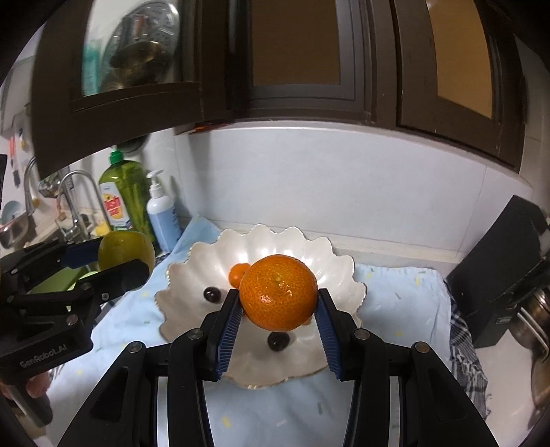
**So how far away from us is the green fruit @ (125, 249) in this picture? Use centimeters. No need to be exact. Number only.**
12

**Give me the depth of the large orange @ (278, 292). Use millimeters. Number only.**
103

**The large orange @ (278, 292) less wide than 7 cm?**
Yes

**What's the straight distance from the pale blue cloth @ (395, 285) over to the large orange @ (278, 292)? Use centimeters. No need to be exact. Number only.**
31

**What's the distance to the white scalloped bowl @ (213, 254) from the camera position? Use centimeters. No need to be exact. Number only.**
36

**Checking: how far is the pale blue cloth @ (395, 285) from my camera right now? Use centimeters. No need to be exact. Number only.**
32

